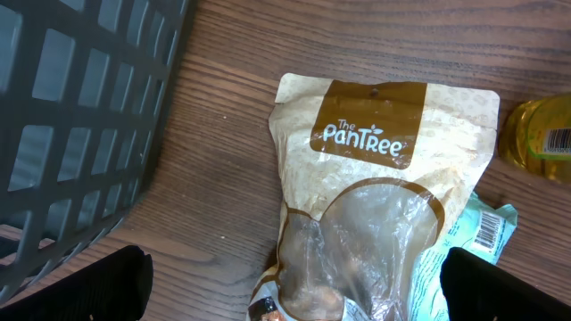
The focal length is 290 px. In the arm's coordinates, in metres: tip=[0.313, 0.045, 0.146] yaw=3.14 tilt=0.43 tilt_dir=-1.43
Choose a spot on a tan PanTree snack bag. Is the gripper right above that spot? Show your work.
Tan PanTree snack bag: pixel (385, 144)
Where the gripper would land: (295, 204)
Gap right in the picture ≈ 0.060 m
Gap up in the picture ≈ 0.043 m
Picture right, in the arm's axes = (cos(yaw), sin(yaw)) = (cos(3.14), sin(3.14)) = (-1.000, 0.002)
Picture up, in the arm's axes = (-sin(yaw), cos(yaw)) = (-0.002, -1.000)
Move = gap right × picture right + gap up × picture up = 0.060 × (-1.000, 0.002) + 0.043 × (-0.002, -1.000) = (-0.060, -0.043) m
Goal = tip + move = (0.313, 0.045) + (-0.060, -0.043) = (0.253, 0.002) m
Length of the move = √((-0.060)² + (-0.043)²) = 0.074 m
Lined up (within 0.02 m)? 0.074 ≥ 0.02, so no
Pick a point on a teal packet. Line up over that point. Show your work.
Teal packet: pixel (480, 232)
Where the gripper would land: (295, 204)
Gap right in the picture ≈ 0.138 m
Gap up in the picture ≈ -0.022 m
Picture right, in the arm's axes = (cos(yaw), sin(yaw)) = (cos(3.14), sin(3.14)) = (-1.000, 0.002)
Picture up, in the arm's axes = (-sin(yaw), cos(yaw)) = (-0.002, -1.000)
Move = gap right × picture right + gap up × picture up = 0.138 × (-1.000, 0.002) + (-0.022) × (-0.002, -1.000) = (-0.138, 0.022) m
Goal = tip + move = (0.313, 0.045) + (-0.138, 0.022) = (0.175, 0.067) m
Length of the move = √((-0.138)² + 0.022²) = 0.140 m
Already lined up (within 0.02 m)? 0.140 ≥ 0.02, so no
